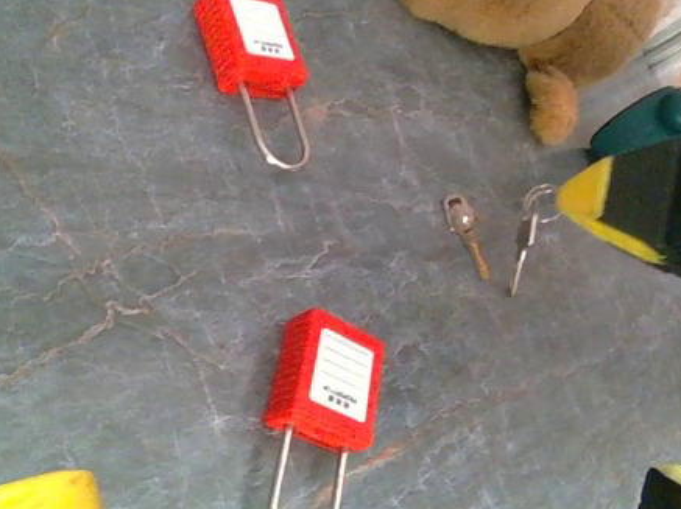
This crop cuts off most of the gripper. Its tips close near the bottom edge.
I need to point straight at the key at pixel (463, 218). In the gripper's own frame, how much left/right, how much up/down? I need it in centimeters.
right: 5; down: 5

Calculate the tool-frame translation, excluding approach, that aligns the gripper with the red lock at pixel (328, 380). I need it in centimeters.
left: 2; down: 6

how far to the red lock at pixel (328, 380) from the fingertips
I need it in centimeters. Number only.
14

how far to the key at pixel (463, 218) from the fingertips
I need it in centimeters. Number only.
28

